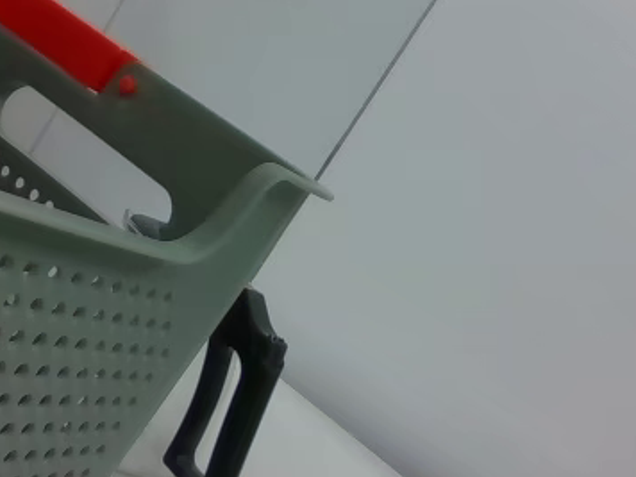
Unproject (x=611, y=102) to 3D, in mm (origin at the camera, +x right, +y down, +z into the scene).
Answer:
(235, -110, 909)

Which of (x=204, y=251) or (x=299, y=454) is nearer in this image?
(x=204, y=251)

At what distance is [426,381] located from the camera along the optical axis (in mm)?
950

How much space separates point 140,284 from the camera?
0.317 m

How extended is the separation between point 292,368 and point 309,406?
0.044m

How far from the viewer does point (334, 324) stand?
0.983 m

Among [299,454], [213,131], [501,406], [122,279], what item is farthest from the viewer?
[501,406]

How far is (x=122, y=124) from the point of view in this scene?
451mm

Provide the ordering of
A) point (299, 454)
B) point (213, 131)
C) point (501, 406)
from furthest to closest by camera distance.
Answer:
point (501, 406)
point (299, 454)
point (213, 131)

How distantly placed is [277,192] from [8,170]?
0.590ft

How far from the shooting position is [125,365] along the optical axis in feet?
1.117

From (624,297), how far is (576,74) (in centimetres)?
18.6

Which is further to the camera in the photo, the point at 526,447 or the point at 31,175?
the point at 526,447

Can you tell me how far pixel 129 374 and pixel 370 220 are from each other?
0.642 meters

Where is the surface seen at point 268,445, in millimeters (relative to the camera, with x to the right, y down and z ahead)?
(-35, 149, 780)

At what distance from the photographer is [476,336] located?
936 mm

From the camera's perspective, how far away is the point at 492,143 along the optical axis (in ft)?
3.087

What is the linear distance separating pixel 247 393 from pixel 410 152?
0.462 metres

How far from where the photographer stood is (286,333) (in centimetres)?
99.8

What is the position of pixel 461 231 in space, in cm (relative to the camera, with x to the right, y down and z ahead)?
(12.2, -0.6, 94.6)

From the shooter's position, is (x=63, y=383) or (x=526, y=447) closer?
(x=63, y=383)

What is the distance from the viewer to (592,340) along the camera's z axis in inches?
35.58

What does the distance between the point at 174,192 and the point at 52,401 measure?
0.134 m
